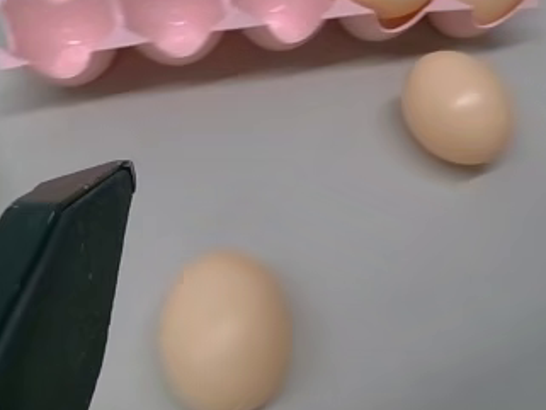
Prompt: Does the spot at pixel <407, 174> appear deeper in the image than the spot at pixel <36, 250>? Reply YES or NO.
Response: YES

Prompt: For my depth test, please say which of the spot at pixel <247, 142> and the spot at pixel <150, 385> is the farther object.
Response: the spot at pixel <247, 142>

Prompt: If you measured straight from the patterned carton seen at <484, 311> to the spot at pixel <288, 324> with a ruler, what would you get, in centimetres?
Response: I can't see the patterned carton here.

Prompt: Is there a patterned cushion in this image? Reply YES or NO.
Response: NO

Prompt: Give the depth of the egg carton seen at <73, 36> relative to the camera. In centimetres, please.
Response: 26.2 cm

